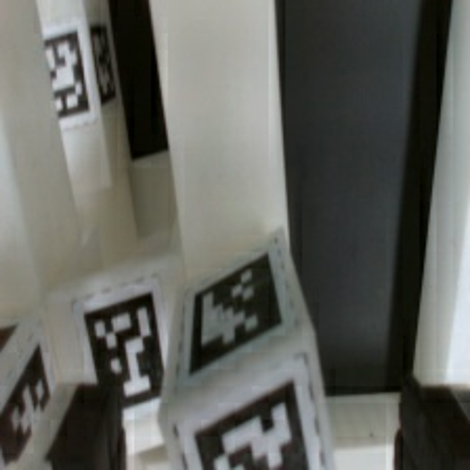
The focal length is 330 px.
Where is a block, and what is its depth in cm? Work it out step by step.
Position in the image: (244, 389)
Endpoints: (167, 372), (316, 349)
Size in pixels = sqrt((316 - 167)^2 + (372 - 349)^2) = 151 px
Actual size: about 2.9 cm
Depth = focal length * actual size / size in pixels = 330 * 2.9 / 151 = 6.3 cm
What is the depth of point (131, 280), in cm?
9.0
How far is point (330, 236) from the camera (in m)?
0.200
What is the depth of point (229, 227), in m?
0.090
